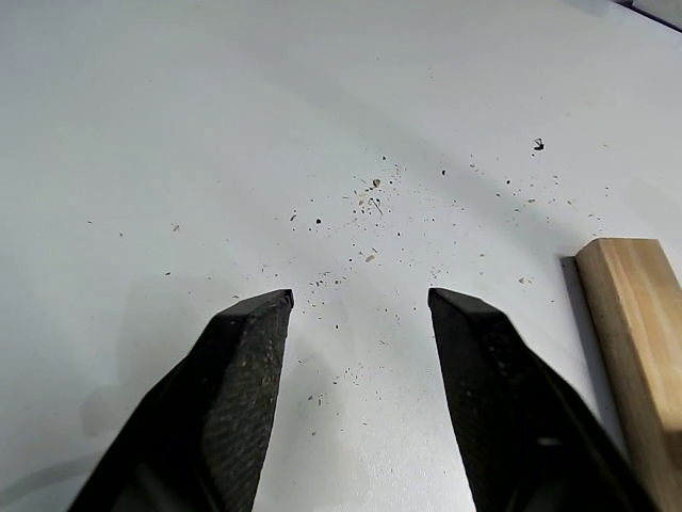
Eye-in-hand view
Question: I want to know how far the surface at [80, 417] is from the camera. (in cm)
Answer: about 10.9 centimetres

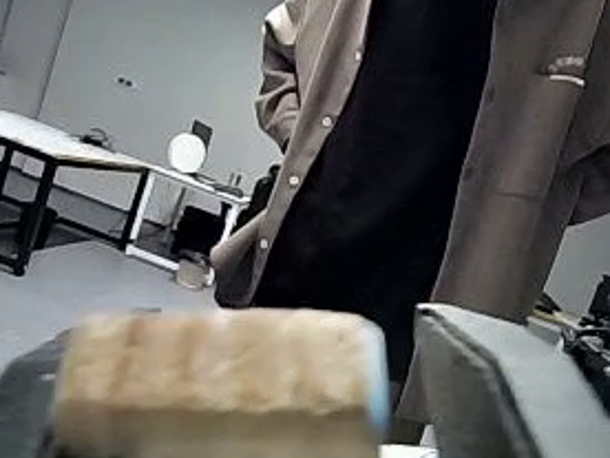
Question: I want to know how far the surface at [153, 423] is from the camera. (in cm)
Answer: about 6.2 centimetres

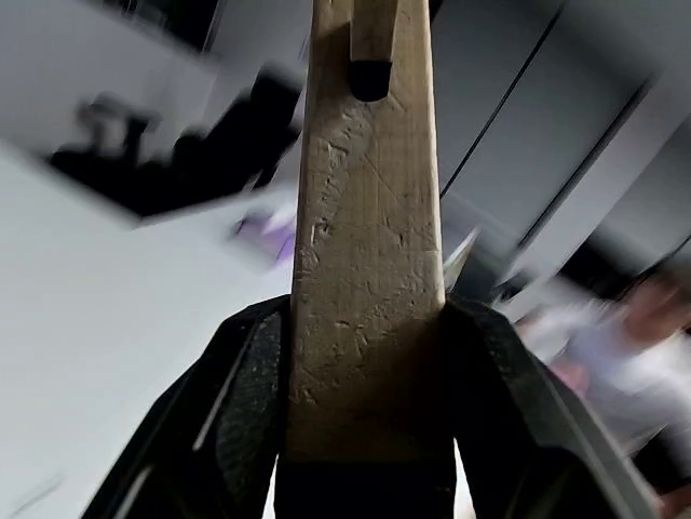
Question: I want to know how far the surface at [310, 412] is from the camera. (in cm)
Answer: about 7.6 centimetres

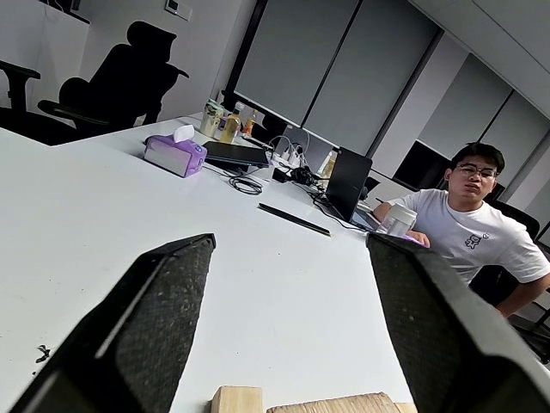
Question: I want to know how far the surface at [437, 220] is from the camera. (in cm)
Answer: about 120.4 centimetres

